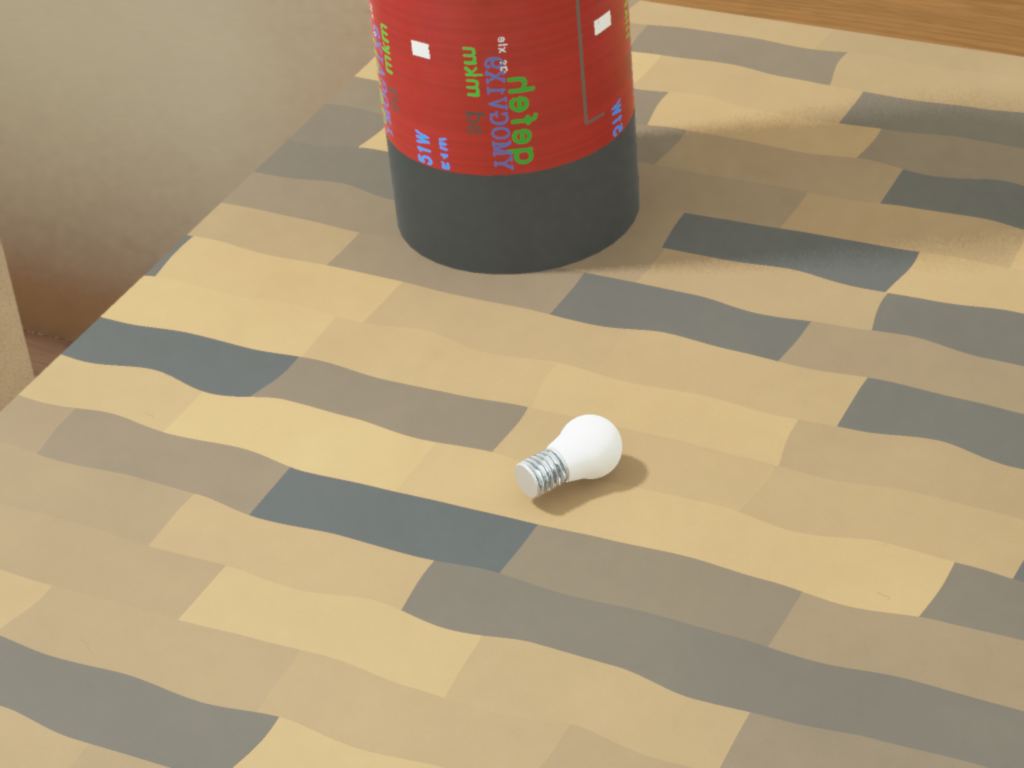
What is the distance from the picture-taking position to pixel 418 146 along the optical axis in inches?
32.07

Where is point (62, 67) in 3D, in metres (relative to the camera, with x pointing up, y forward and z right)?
(0.293, 2.220, -0.415)

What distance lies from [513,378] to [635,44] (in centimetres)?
22.9

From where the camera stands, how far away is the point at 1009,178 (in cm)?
85.5

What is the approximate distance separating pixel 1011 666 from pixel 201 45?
1576 mm

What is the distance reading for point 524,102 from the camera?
31.17 inches

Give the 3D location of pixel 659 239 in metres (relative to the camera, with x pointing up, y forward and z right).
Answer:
(0.051, 0.841, 0.052)

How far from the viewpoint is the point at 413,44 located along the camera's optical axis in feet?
2.590

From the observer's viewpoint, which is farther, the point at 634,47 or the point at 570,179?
the point at 634,47

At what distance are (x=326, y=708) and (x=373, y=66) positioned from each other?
0.371 metres

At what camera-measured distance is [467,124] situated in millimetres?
798

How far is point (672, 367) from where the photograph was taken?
2.553ft

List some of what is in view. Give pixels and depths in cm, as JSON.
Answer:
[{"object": "bulb", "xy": [572, 456], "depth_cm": 72.1}]

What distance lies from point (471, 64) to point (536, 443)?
129 mm

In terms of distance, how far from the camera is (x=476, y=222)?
32.30 inches

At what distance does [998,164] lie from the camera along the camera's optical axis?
86.3 cm

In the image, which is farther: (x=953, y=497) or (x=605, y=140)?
(x=605, y=140)

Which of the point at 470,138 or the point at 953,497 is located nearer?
the point at 953,497
